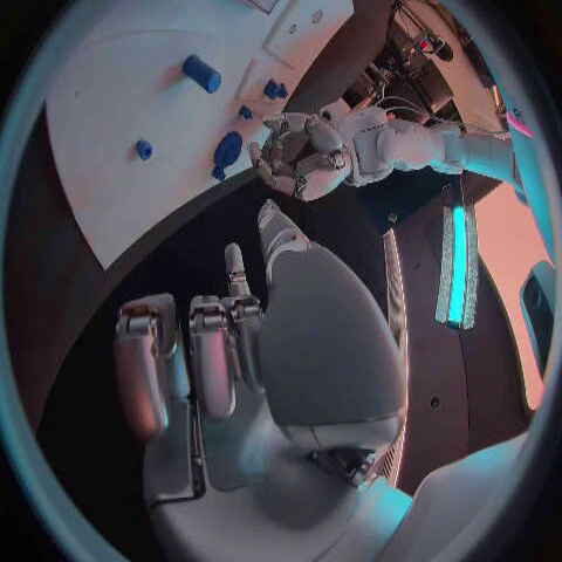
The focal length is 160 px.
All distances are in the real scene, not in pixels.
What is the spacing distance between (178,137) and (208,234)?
0.778 ft

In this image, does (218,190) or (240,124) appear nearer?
(240,124)

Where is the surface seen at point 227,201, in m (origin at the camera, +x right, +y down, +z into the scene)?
(-0.137, -0.177, 0.407)

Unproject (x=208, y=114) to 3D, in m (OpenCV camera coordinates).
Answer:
(-0.085, -0.168, 0.144)

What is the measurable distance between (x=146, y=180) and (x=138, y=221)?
0.06 meters

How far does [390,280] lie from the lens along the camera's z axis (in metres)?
1.93

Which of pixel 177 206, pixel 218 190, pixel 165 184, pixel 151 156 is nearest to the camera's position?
pixel 151 156

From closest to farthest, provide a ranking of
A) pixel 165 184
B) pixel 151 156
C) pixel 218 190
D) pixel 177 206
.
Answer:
1. pixel 151 156
2. pixel 165 184
3. pixel 177 206
4. pixel 218 190

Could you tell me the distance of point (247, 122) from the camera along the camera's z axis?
21.8 centimetres

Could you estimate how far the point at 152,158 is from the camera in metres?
0.12

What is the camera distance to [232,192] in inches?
16.55

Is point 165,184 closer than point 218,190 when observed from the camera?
Yes

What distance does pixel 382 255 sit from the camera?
2062 millimetres

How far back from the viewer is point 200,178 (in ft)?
0.77

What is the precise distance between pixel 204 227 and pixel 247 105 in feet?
0.79

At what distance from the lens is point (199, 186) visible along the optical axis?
251 mm

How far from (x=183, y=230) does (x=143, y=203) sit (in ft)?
0.53

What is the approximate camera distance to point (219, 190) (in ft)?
1.21

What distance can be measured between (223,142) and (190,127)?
0.08 metres

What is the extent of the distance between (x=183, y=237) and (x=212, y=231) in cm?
7.9

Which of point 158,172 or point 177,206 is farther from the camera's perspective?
point 177,206

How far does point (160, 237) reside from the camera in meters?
0.26

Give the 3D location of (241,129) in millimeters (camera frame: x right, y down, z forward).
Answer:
(-62, -213, 224)
